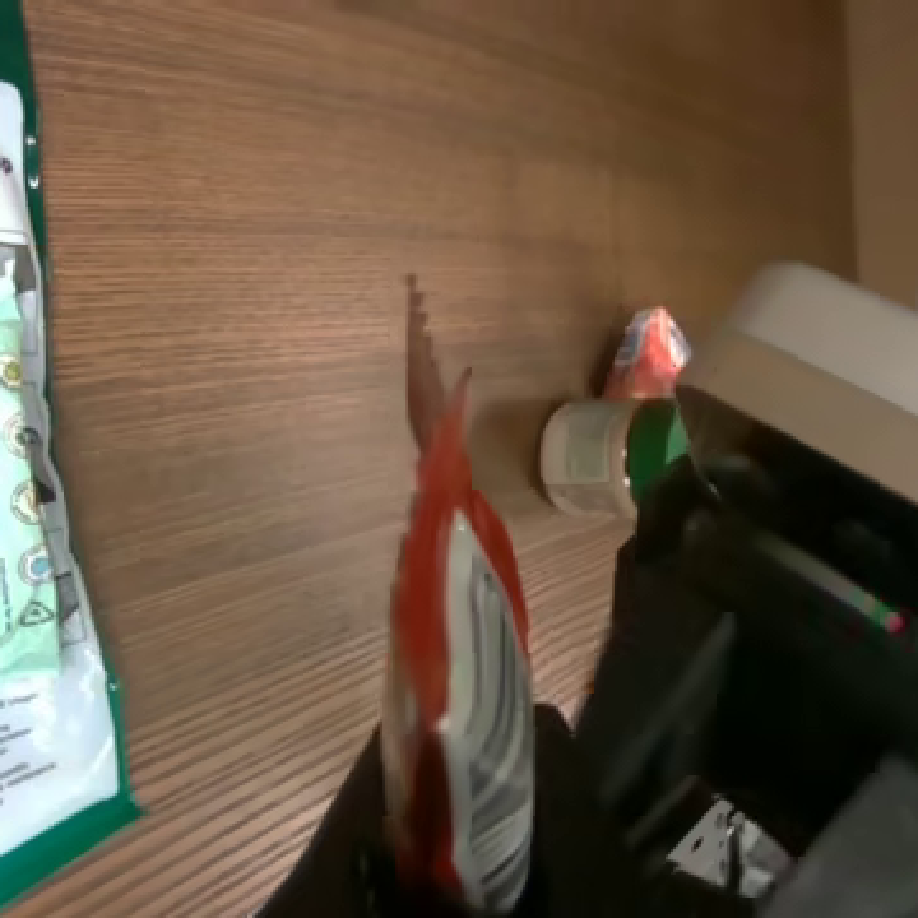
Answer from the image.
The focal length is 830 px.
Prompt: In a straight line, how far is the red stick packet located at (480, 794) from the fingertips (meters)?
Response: Approximately 0.027 meters.

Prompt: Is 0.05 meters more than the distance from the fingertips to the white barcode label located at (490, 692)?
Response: yes

